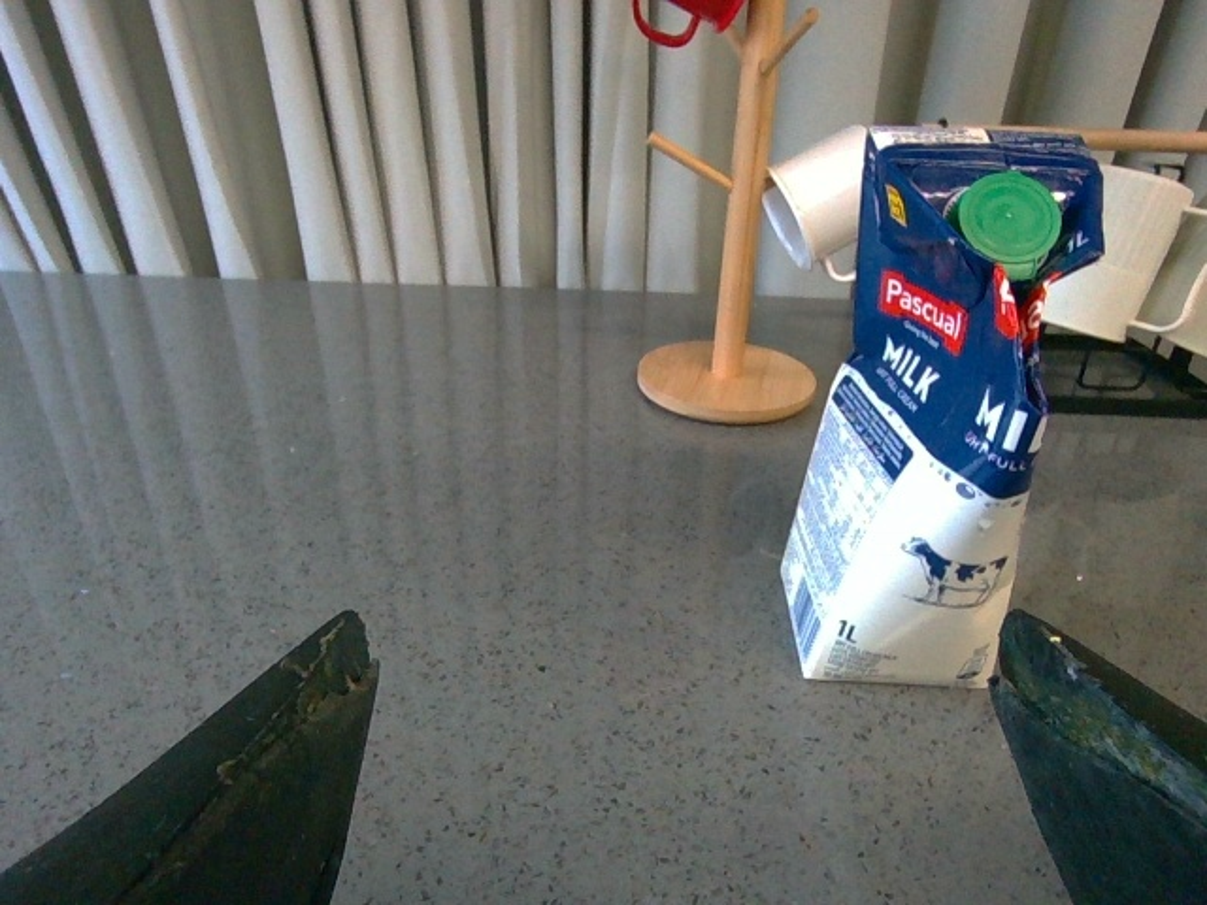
Would moving the gripper leftward in the image take it from the green cap at pixel 1008,215 toward the wooden mug tree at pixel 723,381?
(a) no
(b) yes
(b) yes
Sweeping the wooden mug tree closer to the green cap at pixel 1008,215: fingers go on which side of the wooden mug tree, right or left, in the camera view?
(a) right
(b) left
(b) left
When rendering a z-buffer whose values increase with distance from the camera, which has the smaller value, the wooden mug tree or the green cap at pixel 1008,215?
(a) the wooden mug tree
(b) the green cap
(b) the green cap
Assuming the green cap at pixel 1008,215 and the wooden mug tree were identical in real size, which would cover more pixels, the wooden mug tree or the green cap at pixel 1008,215?
(a) the green cap
(b) the wooden mug tree
(a) the green cap
Which side of the photo, top or bottom, should a crop start from so that the wooden mug tree disappears before the green cap at pixel 1008,215?
(a) top
(b) bottom
(b) bottom
